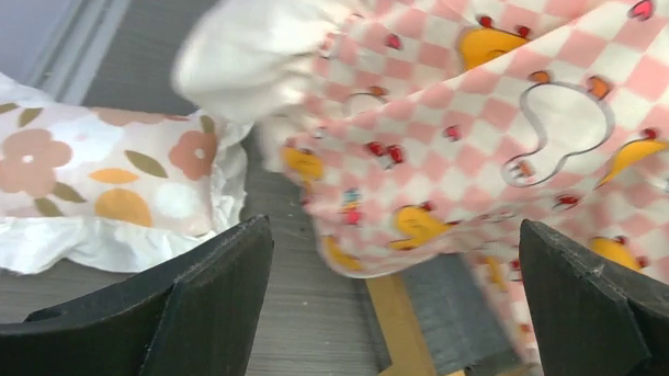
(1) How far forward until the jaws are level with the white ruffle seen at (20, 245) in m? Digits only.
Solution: 0.126
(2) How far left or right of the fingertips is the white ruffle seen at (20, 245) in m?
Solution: left: 0.323
